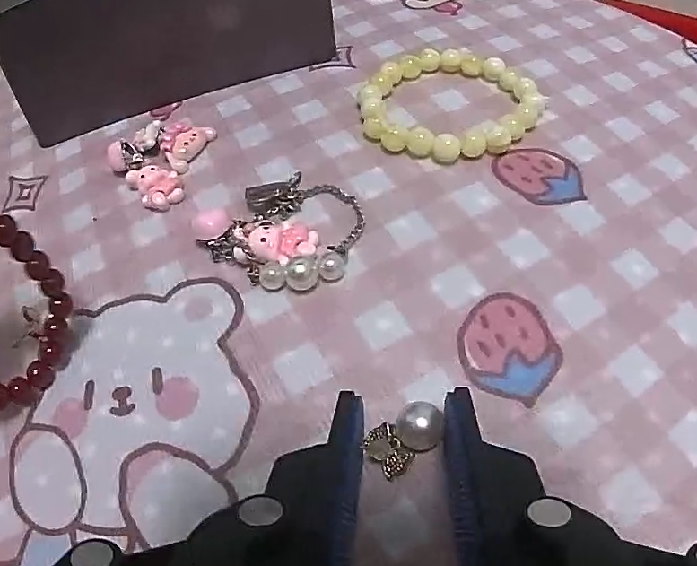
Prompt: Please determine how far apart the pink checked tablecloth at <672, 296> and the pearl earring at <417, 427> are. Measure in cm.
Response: Approximately 8.5 cm.

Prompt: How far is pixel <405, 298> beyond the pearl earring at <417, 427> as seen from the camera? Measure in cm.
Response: Around 2.5 cm deeper.

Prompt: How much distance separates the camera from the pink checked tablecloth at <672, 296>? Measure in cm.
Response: Depth: 14.3 cm.

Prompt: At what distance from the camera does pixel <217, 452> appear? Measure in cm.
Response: Looks like 13.2 cm.

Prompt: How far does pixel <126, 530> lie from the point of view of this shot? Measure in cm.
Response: Close to 12.1 cm.

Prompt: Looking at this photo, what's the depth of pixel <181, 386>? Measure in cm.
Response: Its depth is about 14.4 cm.

